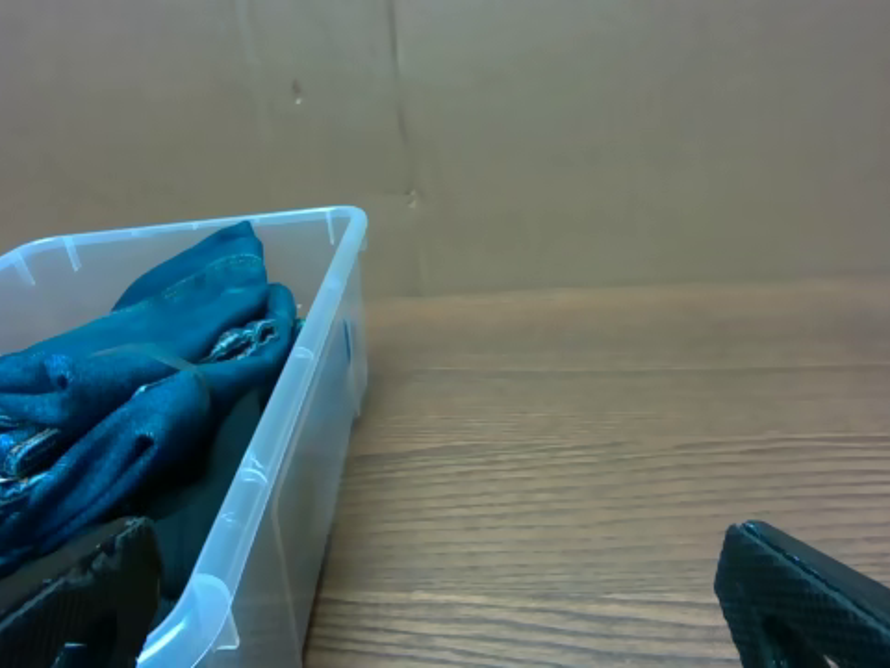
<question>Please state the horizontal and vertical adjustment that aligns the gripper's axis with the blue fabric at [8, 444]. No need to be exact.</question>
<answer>left by 160 mm and down by 59 mm</answer>
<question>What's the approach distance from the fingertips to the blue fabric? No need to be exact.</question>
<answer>111 mm</answer>
